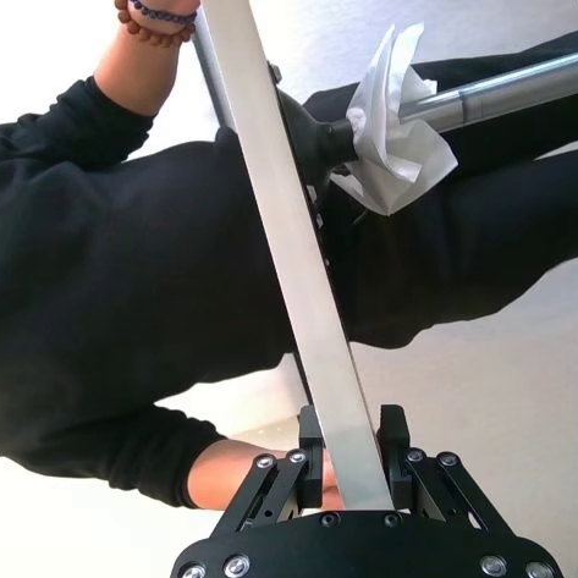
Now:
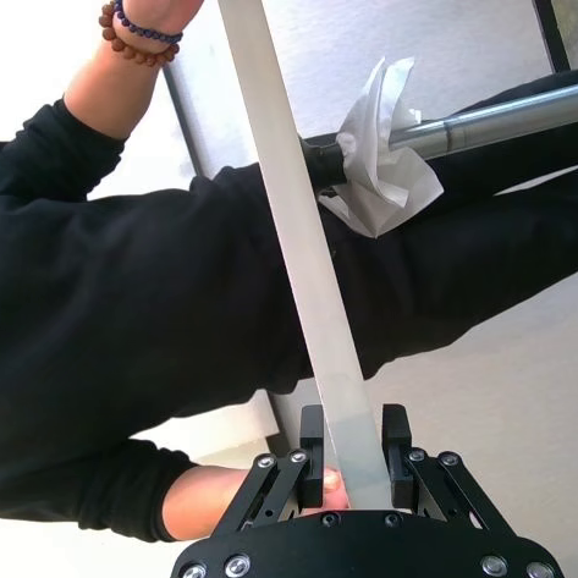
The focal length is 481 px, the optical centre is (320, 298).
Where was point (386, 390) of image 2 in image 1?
[417, 370]
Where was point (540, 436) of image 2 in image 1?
[574, 419]
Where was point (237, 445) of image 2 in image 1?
[266, 419]
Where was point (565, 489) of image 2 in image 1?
out of view
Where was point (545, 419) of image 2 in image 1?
out of view
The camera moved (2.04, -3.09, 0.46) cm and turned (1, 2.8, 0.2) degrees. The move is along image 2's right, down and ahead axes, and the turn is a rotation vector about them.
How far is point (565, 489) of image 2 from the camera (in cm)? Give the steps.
Same point in image 1: out of view, so can't triangulate
Depth by eye ≈ 126.8 cm
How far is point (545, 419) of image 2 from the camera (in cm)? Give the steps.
Same point in image 1: out of view, so can't triangulate
Depth by eye ≈ 125.8 cm
